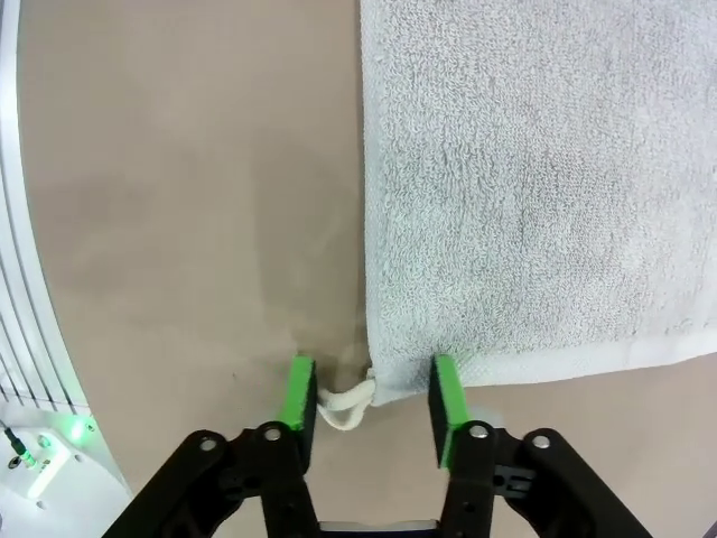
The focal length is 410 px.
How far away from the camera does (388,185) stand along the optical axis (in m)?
0.130

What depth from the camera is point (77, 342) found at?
0.148 m

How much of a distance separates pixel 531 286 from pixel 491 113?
6.6 cm

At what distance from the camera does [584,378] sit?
0.166 meters

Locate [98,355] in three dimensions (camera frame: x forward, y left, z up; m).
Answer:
(0.151, 0.117, -0.034)

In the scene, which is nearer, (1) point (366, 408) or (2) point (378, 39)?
(2) point (378, 39)

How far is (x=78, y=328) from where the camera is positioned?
0.479 feet

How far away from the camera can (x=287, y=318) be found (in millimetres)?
147

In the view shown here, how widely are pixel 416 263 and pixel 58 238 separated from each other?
14.1 centimetres

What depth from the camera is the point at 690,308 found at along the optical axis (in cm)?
15.5

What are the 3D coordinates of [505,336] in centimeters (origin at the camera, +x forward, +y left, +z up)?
(15.4, -5.8, -2.3)

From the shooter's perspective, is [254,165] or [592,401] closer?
[254,165]

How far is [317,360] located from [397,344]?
31 millimetres

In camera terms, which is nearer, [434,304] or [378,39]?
[378,39]

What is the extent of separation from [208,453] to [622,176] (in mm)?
167

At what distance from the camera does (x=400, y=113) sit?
0.397 ft

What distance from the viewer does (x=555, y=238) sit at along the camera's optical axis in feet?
0.456

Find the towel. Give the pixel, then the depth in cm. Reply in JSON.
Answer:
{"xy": [538, 181], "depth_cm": 13.1}
